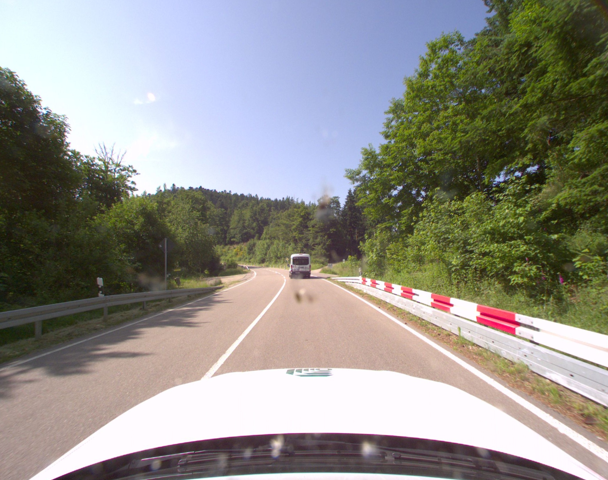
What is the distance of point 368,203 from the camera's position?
1813 cm

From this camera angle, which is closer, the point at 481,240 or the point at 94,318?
the point at 481,240

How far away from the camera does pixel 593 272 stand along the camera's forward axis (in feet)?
18.2

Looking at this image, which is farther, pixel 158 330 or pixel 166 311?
pixel 166 311

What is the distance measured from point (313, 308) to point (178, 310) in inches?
192

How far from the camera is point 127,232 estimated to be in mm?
23062

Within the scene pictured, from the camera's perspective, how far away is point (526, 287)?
7079 mm

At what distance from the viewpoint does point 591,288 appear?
5.50 m

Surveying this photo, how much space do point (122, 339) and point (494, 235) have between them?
1111 cm

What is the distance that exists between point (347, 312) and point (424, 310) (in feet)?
7.36

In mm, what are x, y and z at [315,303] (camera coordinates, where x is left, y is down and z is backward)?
(-435, 2370, -10394)

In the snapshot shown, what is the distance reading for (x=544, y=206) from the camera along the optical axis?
8302 mm

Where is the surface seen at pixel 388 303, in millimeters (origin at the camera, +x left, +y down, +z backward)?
(-2965, 2229, -9825)

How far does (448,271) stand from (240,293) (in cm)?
1012

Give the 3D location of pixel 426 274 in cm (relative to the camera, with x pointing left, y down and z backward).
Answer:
(-491, 141, -1125)

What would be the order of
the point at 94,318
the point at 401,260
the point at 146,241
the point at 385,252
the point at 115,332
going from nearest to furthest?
the point at 115,332
the point at 94,318
the point at 401,260
the point at 385,252
the point at 146,241

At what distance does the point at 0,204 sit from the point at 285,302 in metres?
18.1

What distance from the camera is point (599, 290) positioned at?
5.37 metres

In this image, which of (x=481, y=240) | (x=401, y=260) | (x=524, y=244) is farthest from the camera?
(x=401, y=260)

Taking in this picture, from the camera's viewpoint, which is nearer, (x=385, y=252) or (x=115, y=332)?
(x=115, y=332)

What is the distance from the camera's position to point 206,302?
11862 millimetres

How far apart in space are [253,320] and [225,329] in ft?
3.16

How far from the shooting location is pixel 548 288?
21.4 ft
